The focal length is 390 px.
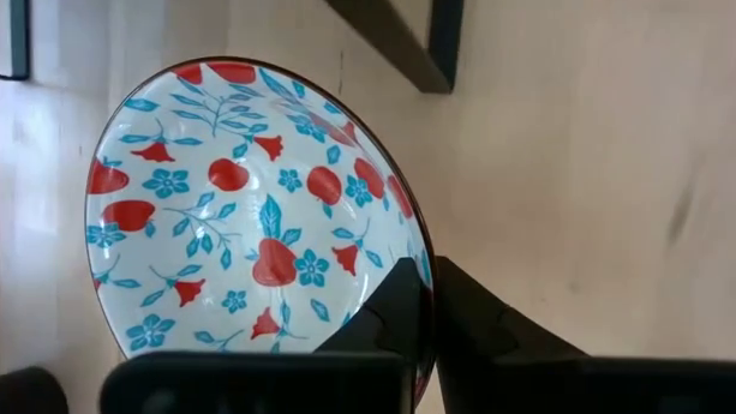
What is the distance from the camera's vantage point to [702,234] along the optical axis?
16.1 centimetres

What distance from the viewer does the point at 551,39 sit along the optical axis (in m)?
0.17

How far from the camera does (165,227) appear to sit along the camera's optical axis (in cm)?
14.5

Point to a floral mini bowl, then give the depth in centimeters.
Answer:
[247, 225], 14.6 centimeters

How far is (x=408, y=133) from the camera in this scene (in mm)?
200

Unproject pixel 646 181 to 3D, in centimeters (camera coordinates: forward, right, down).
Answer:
(16.6, 12.2, -1.1)

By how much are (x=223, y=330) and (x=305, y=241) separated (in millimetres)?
46

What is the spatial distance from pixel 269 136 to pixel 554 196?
130 millimetres

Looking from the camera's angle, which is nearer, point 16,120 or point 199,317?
point 199,317

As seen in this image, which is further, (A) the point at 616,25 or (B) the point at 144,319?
(A) the point at 616,25

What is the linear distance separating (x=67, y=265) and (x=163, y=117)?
0.23 metres

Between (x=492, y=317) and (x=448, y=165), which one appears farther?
(x=448, y=165)

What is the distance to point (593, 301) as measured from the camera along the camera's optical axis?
0.18 m

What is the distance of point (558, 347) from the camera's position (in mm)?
59

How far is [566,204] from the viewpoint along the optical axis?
0.18 metres

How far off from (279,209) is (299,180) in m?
0.01

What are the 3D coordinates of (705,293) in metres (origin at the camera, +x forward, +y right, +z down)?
(0.162, 0.145, 0.037)

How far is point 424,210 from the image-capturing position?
0.20 m
